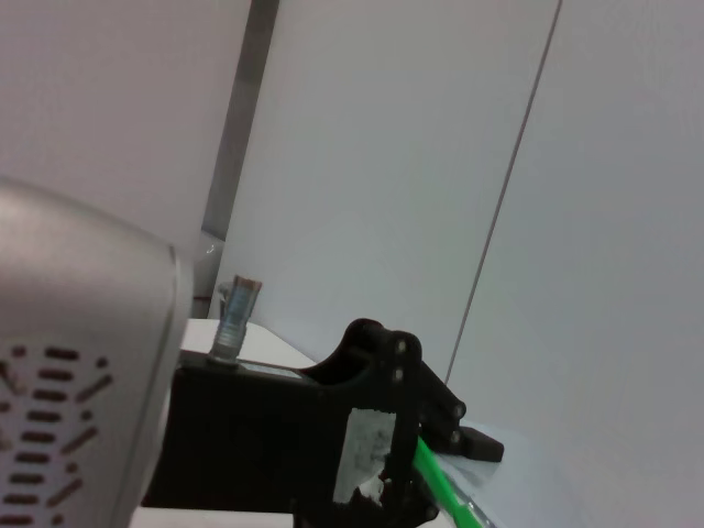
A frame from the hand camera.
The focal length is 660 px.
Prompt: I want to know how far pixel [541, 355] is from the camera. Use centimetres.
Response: 56.5

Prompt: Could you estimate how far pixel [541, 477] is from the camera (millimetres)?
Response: 559

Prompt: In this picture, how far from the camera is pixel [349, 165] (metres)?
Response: 0.772

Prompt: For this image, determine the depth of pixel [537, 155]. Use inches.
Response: 22.7

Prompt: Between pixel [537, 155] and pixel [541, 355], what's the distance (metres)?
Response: 0.171

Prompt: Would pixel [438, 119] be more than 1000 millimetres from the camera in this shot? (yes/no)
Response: no

